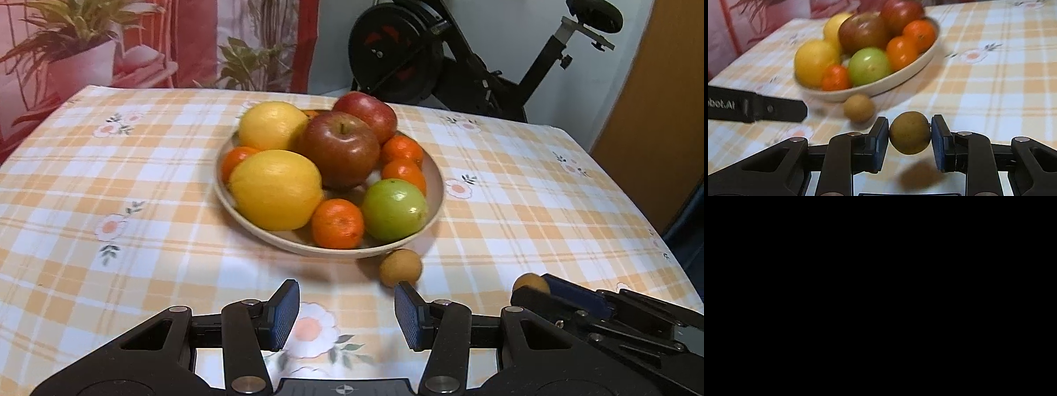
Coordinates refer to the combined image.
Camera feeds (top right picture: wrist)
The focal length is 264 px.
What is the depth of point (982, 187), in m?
0.063
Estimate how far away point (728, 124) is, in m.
0.295
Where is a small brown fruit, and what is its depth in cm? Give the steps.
Position in the image: (859, 107)
Opposite edges: (848, 98), (869, 119)
Size in the image = sqrt((869 - 848)**2 + (119 - 98)**2) = 30 px
Actual size ~ 2.7 cm
Distance from the camera = focal length * actual size / size in the image = 264 * 2.7 / 30 = 23.8 cm
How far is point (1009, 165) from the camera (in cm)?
8.7
